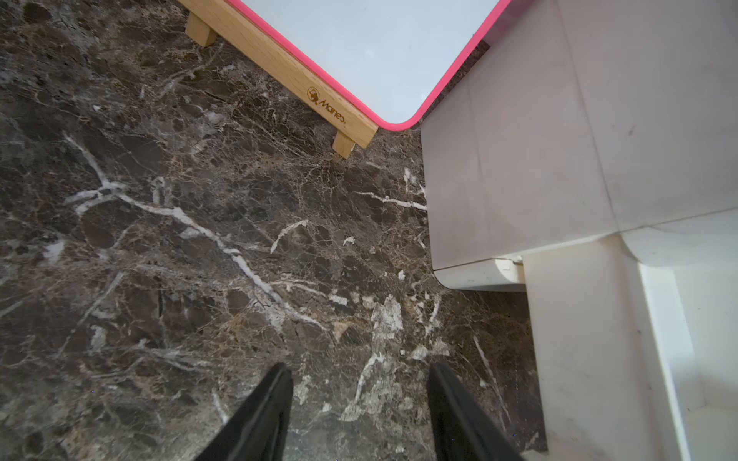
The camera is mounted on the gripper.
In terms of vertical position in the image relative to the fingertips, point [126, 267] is further up.
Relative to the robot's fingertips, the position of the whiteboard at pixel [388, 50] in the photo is higher.
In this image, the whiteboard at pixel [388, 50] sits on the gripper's right.
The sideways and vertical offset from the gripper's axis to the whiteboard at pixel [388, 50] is 2.0 cm right and 11.3 cm up.
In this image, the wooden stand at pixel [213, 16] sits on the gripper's left.
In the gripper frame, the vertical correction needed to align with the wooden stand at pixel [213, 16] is 13.3 cm up.
